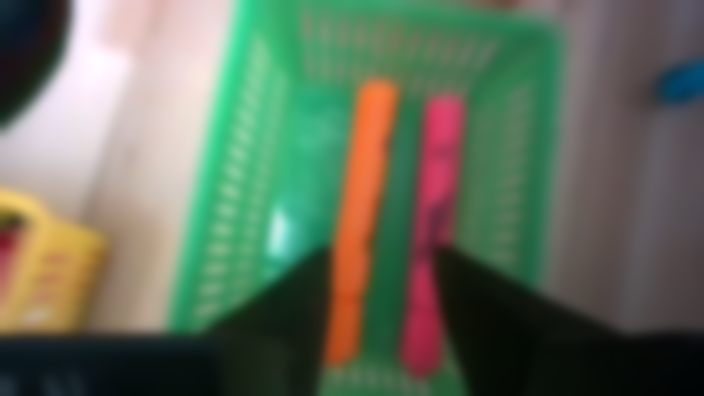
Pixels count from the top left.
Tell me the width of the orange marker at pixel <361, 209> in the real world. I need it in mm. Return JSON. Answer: {"result_mm": 17}
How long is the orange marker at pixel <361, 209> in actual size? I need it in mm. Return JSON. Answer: {"result_mm": 124}
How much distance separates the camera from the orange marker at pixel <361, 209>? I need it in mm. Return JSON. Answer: {"result_mm": 152}
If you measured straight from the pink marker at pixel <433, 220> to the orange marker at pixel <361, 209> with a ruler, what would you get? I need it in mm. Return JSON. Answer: {"result_mm": 30}
